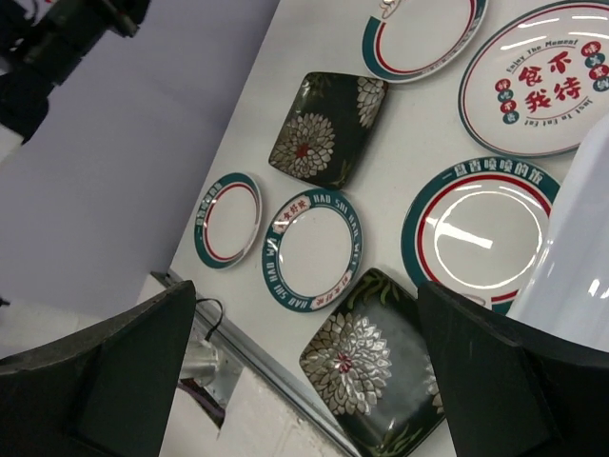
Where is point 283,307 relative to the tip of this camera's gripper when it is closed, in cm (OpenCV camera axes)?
(-4.2, 10.5, 48.0)

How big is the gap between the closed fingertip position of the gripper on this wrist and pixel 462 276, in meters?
0.370

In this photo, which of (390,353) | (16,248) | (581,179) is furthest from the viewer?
(16,248)

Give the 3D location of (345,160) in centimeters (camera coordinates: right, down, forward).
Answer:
(5.9, -11.4, 60.3)

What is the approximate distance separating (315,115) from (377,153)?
6.14 inches

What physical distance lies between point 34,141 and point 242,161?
36.8cm

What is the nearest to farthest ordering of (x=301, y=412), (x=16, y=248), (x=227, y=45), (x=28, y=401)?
(x=28, y=401), (x=301, y=412), (x=16, y=248), (x=227, y=45)

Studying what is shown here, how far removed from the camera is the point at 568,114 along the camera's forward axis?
1.414 feet

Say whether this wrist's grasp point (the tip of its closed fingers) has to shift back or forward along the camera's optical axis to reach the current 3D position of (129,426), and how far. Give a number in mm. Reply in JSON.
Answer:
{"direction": "back", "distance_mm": 54}

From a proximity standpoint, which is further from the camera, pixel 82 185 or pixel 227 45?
pixel 227 45

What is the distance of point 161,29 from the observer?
0.746m

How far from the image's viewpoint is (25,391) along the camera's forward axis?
61mm

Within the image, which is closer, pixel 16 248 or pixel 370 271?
pixel 370 271

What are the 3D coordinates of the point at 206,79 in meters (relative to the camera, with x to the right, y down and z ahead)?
(-0.226, -0.336, 0.824)

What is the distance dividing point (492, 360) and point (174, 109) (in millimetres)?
836

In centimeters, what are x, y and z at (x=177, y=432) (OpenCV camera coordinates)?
(-25.4, 38.8, 71.4)

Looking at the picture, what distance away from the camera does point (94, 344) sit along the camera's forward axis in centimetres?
8.5

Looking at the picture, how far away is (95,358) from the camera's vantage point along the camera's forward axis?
0.080 meters

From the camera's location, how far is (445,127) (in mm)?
523

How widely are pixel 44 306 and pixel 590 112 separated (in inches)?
37.92

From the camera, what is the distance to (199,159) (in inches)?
34.54

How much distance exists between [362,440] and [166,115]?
2.321 feet

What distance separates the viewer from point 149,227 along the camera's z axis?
2.794 feet

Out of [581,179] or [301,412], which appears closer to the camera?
[581,179]

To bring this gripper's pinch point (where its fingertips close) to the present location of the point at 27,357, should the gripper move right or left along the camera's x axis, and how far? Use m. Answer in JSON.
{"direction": "left", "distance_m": 0.058}

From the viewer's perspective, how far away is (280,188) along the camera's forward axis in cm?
69.6

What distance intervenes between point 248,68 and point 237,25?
9.3 cm
